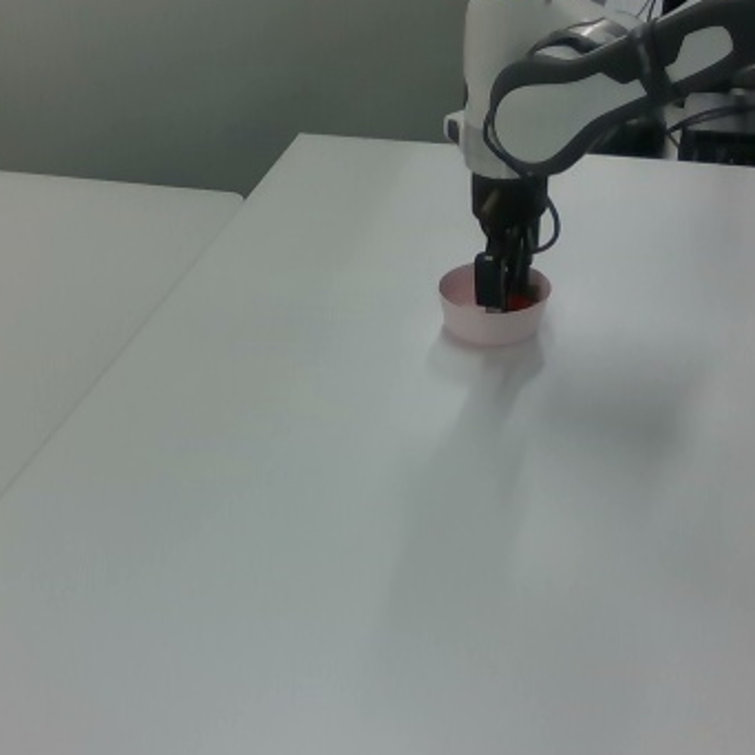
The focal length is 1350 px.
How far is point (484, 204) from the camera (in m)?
1.324
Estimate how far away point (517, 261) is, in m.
1.355
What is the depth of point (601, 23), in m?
1.175
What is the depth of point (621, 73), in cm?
107.5
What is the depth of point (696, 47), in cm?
103.4
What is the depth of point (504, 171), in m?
1.283
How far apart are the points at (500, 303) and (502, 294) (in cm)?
1.0
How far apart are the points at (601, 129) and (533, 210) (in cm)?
20.9
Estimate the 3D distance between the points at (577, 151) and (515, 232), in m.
0.215
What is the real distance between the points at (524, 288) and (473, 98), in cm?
24.8
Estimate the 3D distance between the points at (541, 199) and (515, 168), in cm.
5.6
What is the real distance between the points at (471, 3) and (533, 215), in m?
0.214
